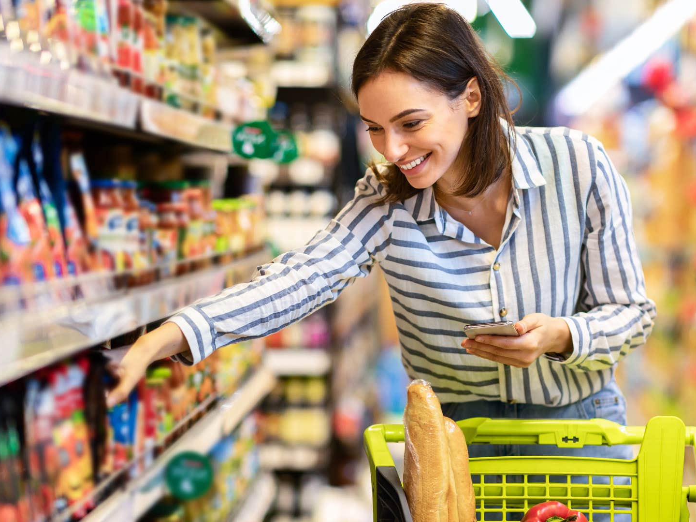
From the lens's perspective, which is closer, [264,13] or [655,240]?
[264,13]

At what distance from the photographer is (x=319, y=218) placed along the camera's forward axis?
440 centimetres

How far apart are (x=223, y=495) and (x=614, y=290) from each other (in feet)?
5.08

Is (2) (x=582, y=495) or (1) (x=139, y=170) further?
(1) (x=139, y=170)

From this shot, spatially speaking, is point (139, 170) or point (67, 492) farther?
point (139, 170)

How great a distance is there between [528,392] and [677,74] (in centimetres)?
614

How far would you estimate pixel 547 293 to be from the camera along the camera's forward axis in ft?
5.04

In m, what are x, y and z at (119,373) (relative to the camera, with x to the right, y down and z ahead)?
(-0.32, 0.16, 1.10)

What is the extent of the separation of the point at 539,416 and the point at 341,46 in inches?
138

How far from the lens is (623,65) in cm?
651

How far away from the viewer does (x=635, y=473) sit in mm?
1321

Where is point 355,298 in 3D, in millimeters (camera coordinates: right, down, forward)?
(57, 266, 5477)

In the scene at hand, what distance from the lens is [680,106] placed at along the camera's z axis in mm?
5739

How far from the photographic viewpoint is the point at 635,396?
6557mm

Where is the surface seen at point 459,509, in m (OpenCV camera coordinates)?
(0.16, 0.36, 1.13)

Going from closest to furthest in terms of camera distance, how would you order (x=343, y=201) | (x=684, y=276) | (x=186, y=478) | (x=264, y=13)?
(x=186, y=478) < (x=264, y=13) < (x=343, y=201) < (x=684, y=276)

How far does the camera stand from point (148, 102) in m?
1.75

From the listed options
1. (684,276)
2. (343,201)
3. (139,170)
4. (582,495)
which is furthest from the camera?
(684,276)

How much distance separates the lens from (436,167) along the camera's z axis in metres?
1.40

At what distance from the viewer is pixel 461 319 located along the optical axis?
1526 mm

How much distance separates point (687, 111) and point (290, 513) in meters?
3.87

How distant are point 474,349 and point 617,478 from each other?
0.52 metres

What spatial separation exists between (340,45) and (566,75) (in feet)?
22.7
